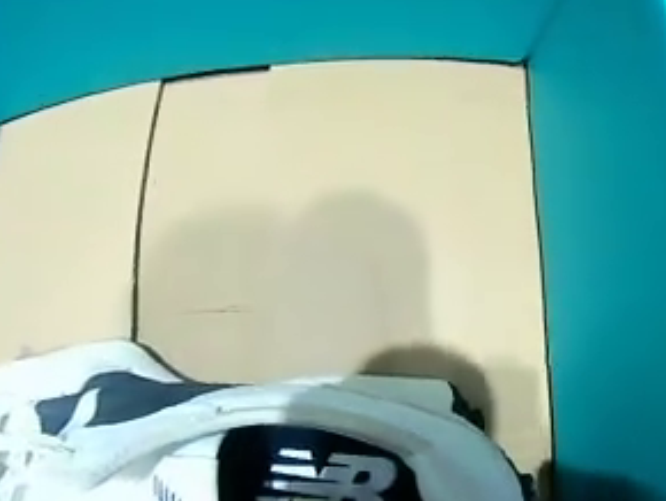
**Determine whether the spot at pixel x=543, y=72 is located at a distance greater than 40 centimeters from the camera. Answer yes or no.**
No.

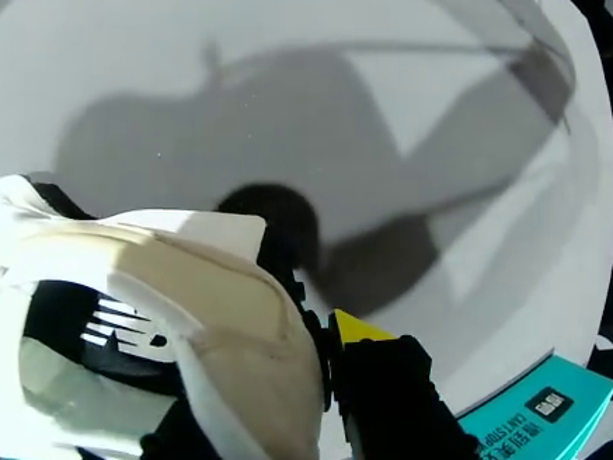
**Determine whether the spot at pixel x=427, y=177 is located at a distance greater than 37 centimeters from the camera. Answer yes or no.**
No.

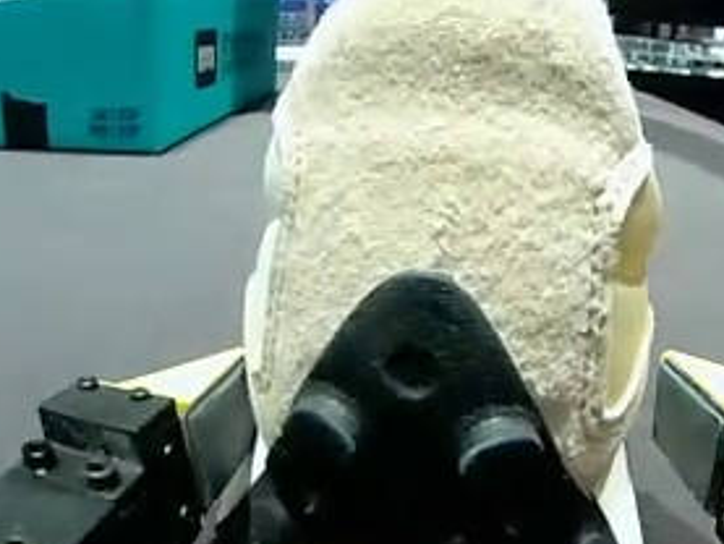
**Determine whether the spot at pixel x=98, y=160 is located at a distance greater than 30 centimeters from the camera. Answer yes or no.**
Yes.

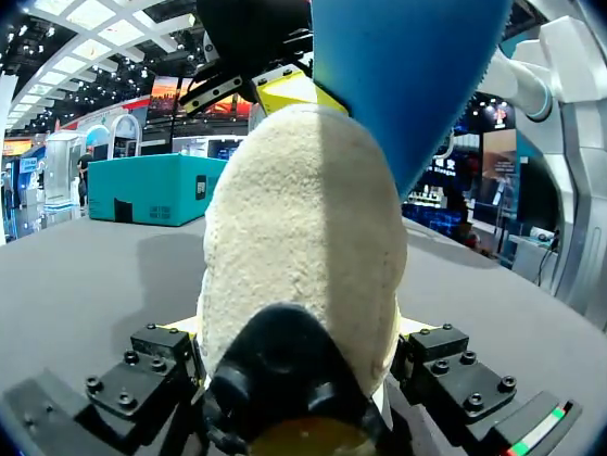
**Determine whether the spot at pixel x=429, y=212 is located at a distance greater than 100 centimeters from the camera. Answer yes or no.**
Yes.

